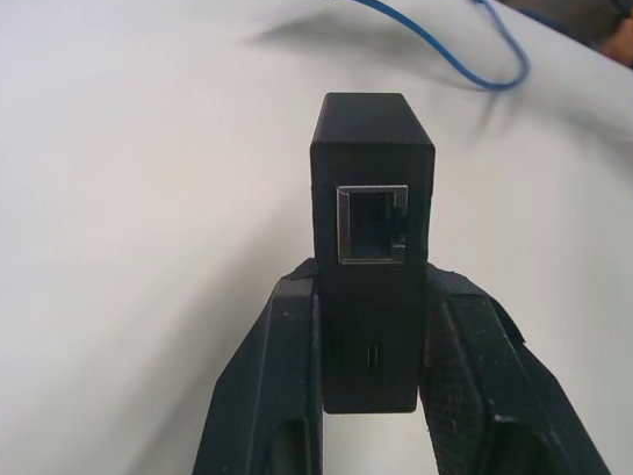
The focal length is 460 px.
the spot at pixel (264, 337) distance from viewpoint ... 70 millimetres
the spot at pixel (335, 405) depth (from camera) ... 91 millimetres
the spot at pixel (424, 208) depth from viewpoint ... 77 millimetres
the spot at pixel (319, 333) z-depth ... 79 millimetres
